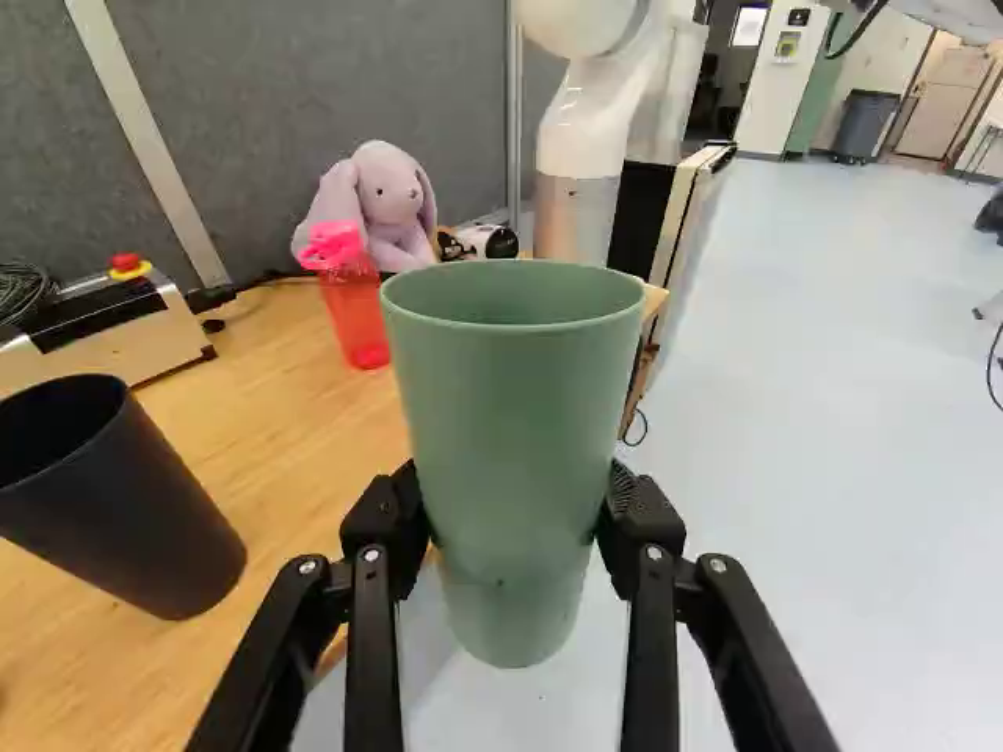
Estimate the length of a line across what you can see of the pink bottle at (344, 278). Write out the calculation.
Real size ≈ 16.9 cm
Edge pixels: (318, 223), (385, 363)
Size in pixels = √((385 - 318)² + (363 - 223)²) = 155 px
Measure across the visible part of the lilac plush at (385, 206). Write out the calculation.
Real size ≈ 18.3 cm
Edge pixels: (318, 194), (435, 215)
Size in pixels = √((435 - 318)² + (215 - 194)²) = 119 px
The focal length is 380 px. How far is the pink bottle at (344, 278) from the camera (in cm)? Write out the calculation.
Depth = focal length · real size / size in pixels = 380 · 16.9 / 155 = 41.4 cm
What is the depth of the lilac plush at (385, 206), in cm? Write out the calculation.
Depth = focal length · real size / size in pixels = 380 · 18.3 / 119 = 58.4 cm
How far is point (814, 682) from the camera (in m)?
0.757
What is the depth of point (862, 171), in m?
4.972
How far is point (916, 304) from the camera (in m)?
2.077
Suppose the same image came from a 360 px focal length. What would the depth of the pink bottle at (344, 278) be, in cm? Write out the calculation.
Depth = focal length · real size / size in pixels = 360 · 16.9 / 155 = 39.3 cm
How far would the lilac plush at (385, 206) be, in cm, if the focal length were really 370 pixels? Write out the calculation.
Depth = focal length · real size / size in pixels = 370 · 18.3 / 119 = 56.9 cm
